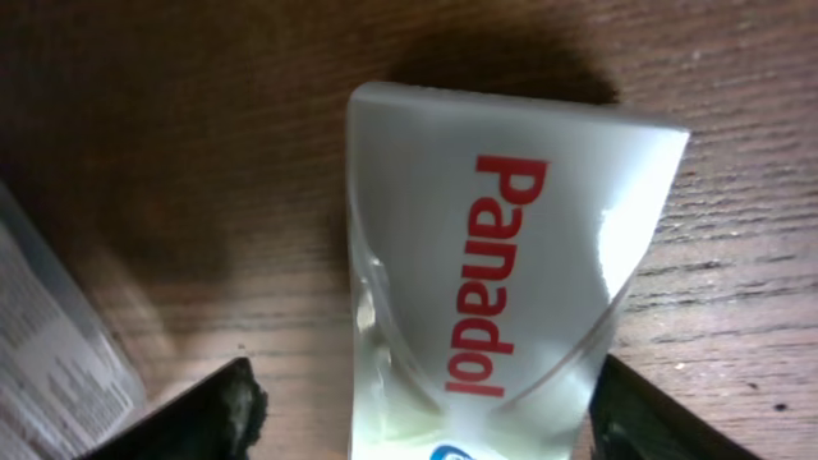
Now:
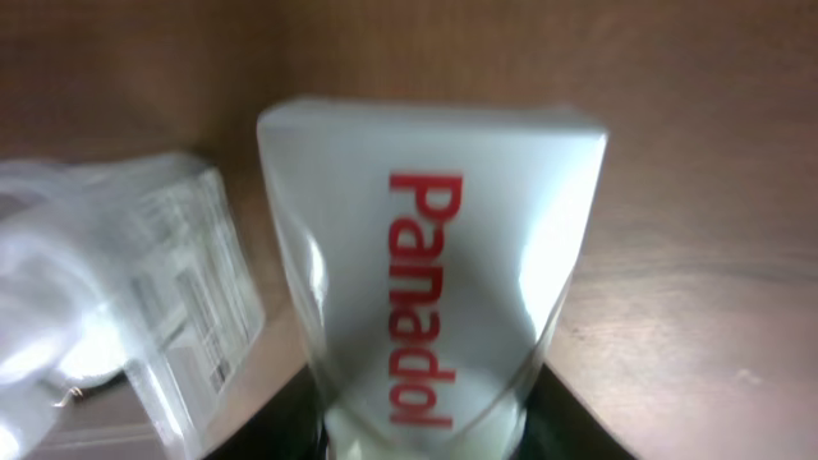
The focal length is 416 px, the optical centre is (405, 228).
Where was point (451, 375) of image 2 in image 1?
moved
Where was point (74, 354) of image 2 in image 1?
out of view
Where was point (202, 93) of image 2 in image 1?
out of view
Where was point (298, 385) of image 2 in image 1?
on the gripper
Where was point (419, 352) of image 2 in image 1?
moved
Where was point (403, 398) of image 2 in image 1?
moved
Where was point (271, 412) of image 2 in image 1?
on the gripper
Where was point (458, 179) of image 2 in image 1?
moved
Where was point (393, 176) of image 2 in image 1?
moved
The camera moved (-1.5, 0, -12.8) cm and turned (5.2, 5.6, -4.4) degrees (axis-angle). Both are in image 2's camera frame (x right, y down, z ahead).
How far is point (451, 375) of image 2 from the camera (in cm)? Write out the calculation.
In image 1: it moved, so can't triangulate
Estimated depth ≈ 7.4 cm
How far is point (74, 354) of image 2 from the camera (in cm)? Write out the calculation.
In image 1: out of view, so can't triangulate
Estimated depth ≈ 13.8 cm
